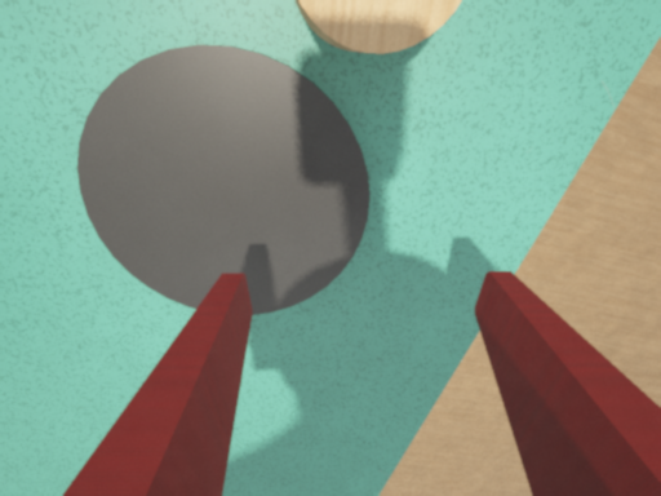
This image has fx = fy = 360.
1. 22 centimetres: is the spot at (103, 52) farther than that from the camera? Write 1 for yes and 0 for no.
0
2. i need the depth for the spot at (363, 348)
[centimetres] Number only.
17.4
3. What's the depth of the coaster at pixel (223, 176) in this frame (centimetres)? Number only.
12.4
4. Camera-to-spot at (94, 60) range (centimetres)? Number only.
10.8
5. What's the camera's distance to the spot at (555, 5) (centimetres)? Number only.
10.9
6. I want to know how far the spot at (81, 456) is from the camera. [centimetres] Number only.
20.2
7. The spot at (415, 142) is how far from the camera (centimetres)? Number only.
12.7
